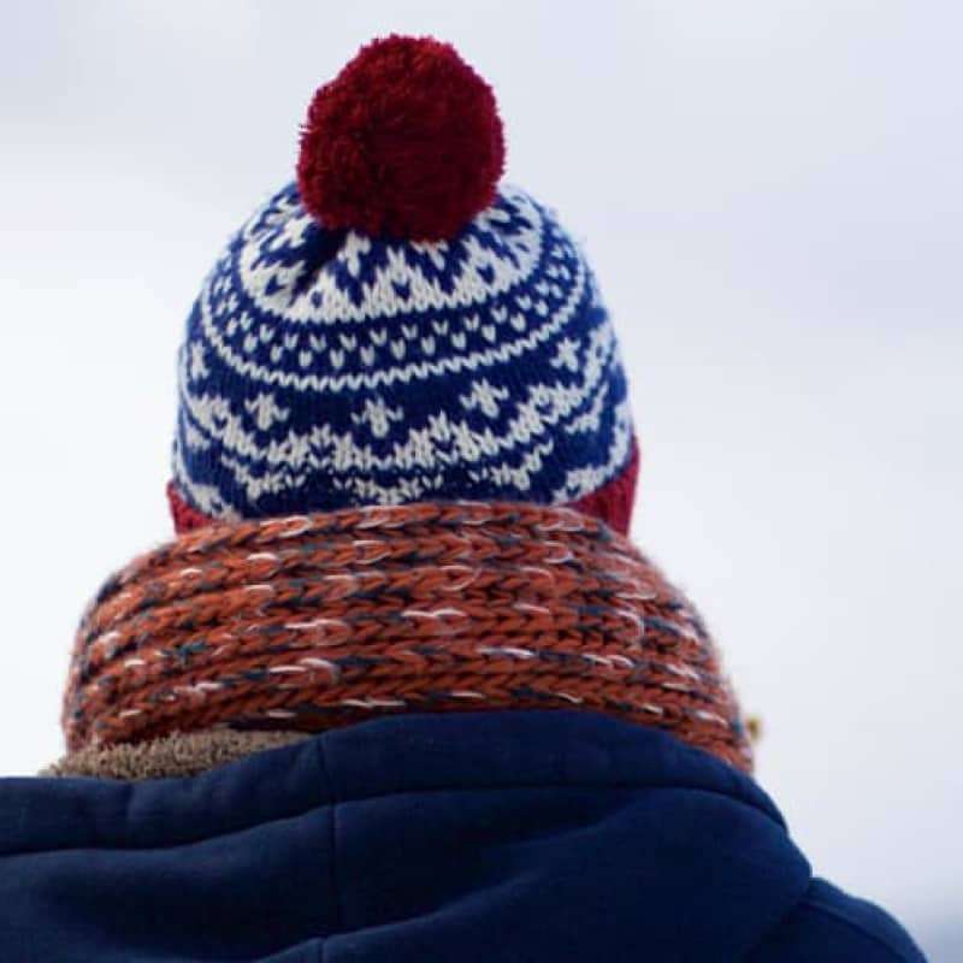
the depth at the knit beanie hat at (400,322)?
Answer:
1.361 m
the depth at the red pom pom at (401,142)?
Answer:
1.397 m
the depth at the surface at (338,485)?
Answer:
1.356 m
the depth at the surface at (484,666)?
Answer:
1.298 m
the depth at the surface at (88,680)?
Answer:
1.378 m
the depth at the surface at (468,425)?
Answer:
1.356 m
